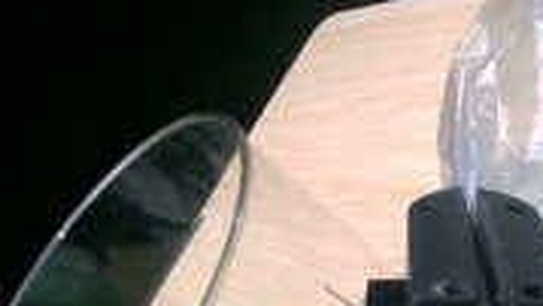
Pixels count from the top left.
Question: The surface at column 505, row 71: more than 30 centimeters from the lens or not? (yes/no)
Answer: no

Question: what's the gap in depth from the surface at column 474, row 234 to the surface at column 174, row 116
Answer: about 113.8 centimeters

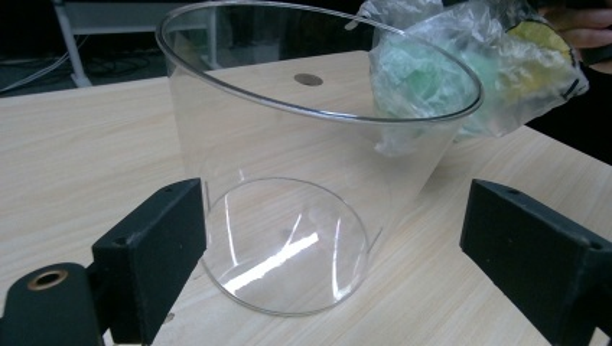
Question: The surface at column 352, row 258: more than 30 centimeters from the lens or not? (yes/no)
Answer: no

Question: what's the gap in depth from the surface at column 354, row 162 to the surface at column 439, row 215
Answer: about 19.8 centimeters

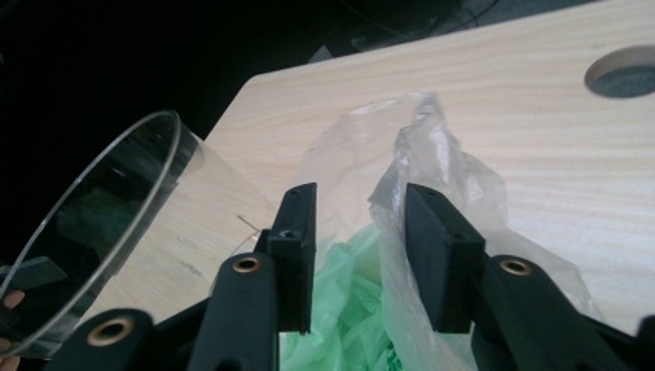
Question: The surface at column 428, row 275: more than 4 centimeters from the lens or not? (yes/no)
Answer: yes

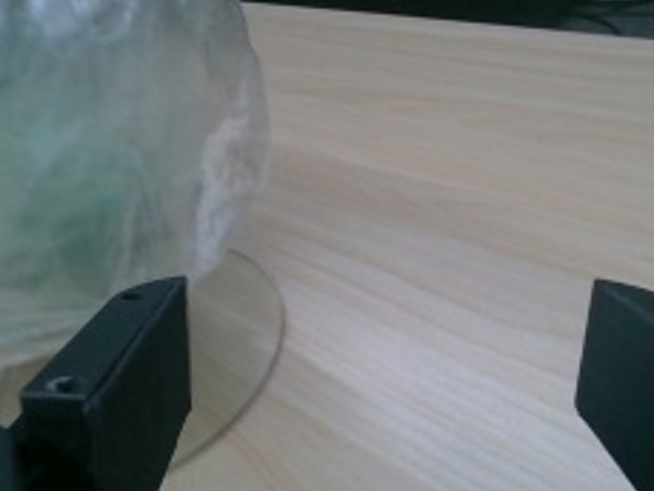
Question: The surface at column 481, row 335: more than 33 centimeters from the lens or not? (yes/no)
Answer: no

